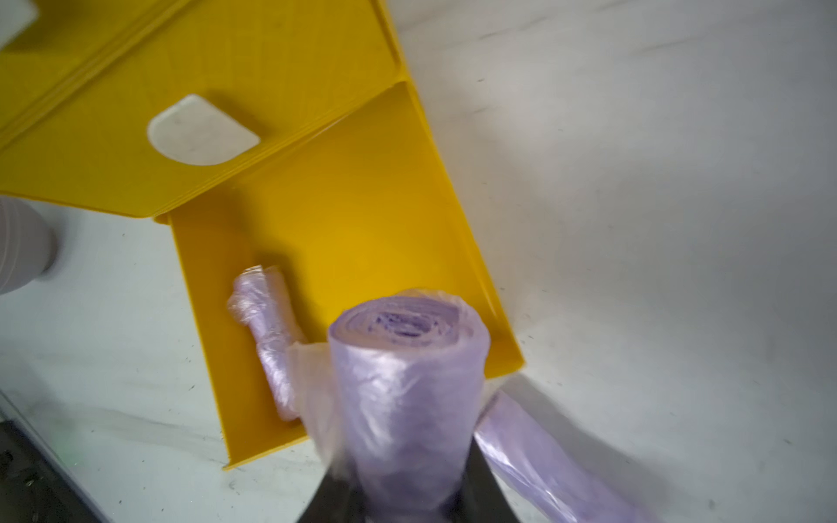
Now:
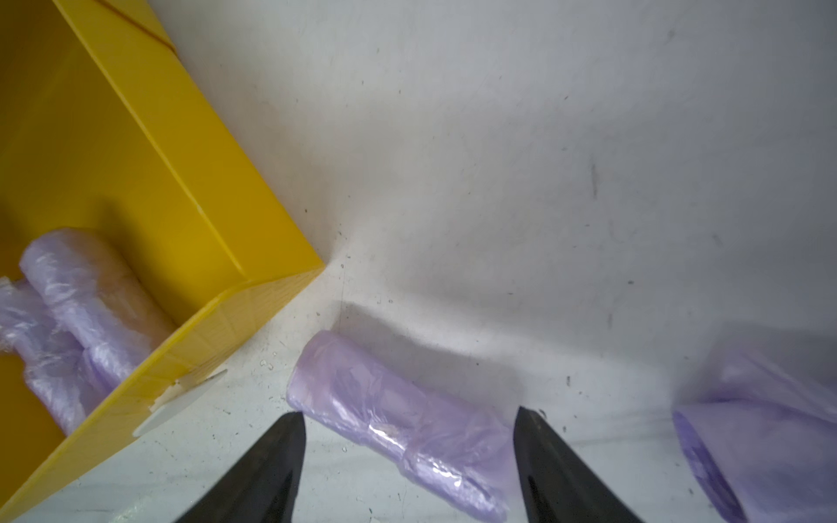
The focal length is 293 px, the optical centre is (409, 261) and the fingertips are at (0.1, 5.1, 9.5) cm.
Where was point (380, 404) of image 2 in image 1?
[559, 475]
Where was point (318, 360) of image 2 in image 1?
[504, 417]
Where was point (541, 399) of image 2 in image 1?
[682, 512]
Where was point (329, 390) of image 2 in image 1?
[521, 450]
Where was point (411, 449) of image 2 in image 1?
[584, 521]
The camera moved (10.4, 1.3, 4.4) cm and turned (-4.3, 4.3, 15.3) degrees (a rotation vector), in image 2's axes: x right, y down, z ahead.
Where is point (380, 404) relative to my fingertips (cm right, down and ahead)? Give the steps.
Match in image 1: (559, 475)
Lens distortion: small
Corrected for the turn = (559, 475) rotated by (4.3, -4.3, -15.3) degrees = (570, 396)
Disparity in x = 570 - 380 = 190 px
Pixels from centre = 570 - 409 = 161 px
Depth = (focal length * move right - pixels from centre * move ahead) / disparity = (293 * 10.4 - 161 * 4.4) / 190 = (3047.2 - 708.4) / 190 = 2338.8 / 190 = 12.3 cm
Right of the camera ≈ -1.2 cm
Down from the camera ≈ 5.6 cm
Offset = (right, down, depth) - fingertips = (-1.2, 5.6, 12.3) - (0.1, 5.1, 9.5) = (-1.3, 0.5, 2.8) cm
Between the fingers? no
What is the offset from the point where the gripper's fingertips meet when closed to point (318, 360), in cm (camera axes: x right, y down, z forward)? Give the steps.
Match in image 1: (504, 417)
Lens distortion: small
Corrected for the turn = (504, 417) rotated by (4.3, -4.3, -15.3) degrees = (510, 361)
Disparity in x = 510 - 318 = 192 px
Pixels from centre = 510 - 409 = 101 px
Depth = (focal length * move right - pixels from centre * move ahead) / disparity = (293 * 10.4 - 101 * 4.4) / 192 = (3047.2 - 444.4) / 192 = 2602.8 / 192 = 13.6 cm
Right of the camera ≈ -4.2 cm
Down from the camera ≈ 4.3 cm
Offset = (right, down, depth) - fingertips = (-4.2, 4.3, 13.6) - (0.1, 5.1, 9.5) = (-4.3, -0.8, 4.1) cm
Between the fingers? no
